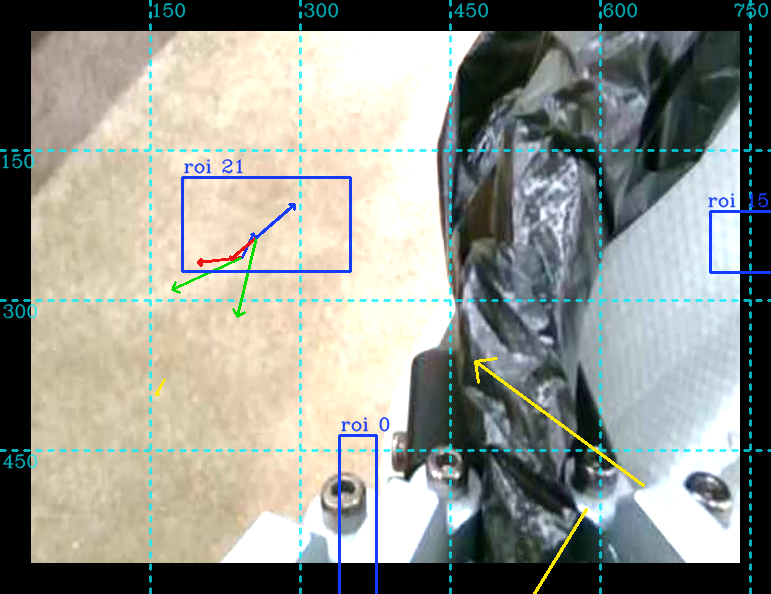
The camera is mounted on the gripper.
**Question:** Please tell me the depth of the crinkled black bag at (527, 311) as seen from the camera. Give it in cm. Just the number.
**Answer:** 9.5

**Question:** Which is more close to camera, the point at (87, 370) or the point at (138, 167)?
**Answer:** point at (87, 370)

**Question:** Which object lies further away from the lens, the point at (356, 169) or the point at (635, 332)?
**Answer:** point at (356, 169)

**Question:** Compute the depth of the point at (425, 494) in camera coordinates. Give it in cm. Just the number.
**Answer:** 8.6

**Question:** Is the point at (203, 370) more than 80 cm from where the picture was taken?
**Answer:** No

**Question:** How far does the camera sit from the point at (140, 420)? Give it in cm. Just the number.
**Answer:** 46.5

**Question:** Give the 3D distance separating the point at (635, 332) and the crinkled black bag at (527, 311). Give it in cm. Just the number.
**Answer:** 7.1

